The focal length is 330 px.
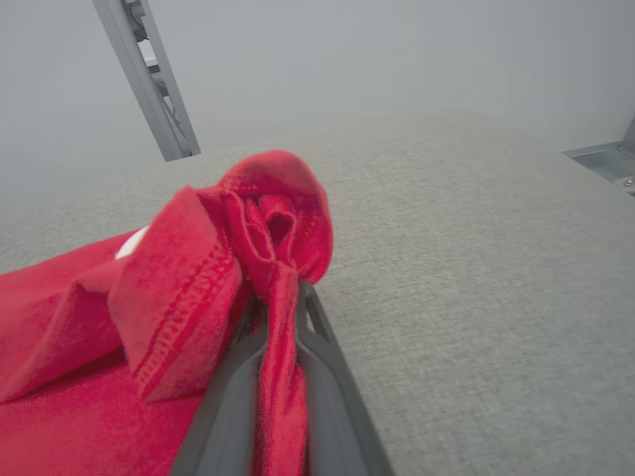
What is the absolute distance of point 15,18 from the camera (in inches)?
16.84

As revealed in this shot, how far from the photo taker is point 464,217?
204mm

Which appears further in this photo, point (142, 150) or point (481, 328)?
point (142, 150)

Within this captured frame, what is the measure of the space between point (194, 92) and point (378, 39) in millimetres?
319

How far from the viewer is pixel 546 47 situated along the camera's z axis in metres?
0.633

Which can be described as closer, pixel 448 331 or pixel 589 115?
pixel 448 331

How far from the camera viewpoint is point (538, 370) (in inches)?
5.10

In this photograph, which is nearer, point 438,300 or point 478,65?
point 438,300

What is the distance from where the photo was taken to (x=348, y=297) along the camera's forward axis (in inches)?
6.33

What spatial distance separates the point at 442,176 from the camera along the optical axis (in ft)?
0.788

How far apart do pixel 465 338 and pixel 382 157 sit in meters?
0.168

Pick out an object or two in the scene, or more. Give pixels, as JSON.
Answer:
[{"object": "garment", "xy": [264, 217]}]

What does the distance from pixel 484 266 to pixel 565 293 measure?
1.35 inches

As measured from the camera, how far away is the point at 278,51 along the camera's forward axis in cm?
54.6

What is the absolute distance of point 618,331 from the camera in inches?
5.54

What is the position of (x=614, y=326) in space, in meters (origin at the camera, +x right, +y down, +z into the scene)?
(0.122, 0.037, 0.143)

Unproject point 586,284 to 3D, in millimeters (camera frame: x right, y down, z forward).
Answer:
(123, 22, 160)

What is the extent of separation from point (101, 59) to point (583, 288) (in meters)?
0.640
